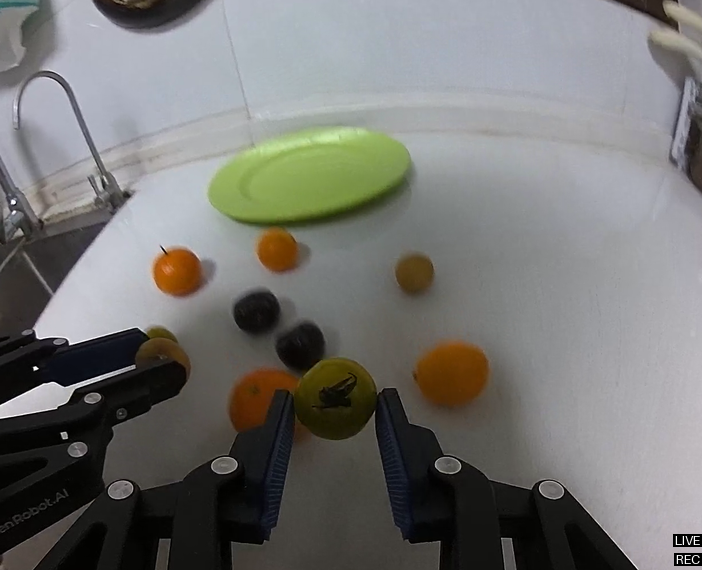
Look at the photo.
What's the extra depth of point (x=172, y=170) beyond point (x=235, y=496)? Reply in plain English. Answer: Point (x=172, y=170) is 0.416 m farther back.
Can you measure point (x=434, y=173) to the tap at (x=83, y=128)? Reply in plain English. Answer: About 0.476 m, straight-line.
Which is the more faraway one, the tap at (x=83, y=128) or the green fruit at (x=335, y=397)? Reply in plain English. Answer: I'd go with the tap.
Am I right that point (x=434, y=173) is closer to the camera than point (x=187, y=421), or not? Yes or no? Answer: No.
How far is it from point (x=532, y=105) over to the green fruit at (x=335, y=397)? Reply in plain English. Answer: Roughly 0.495 m in a straight line.
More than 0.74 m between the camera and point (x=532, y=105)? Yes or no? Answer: No.
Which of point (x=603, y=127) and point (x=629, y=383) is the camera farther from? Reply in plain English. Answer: I'd go with point (x=603, y=127).
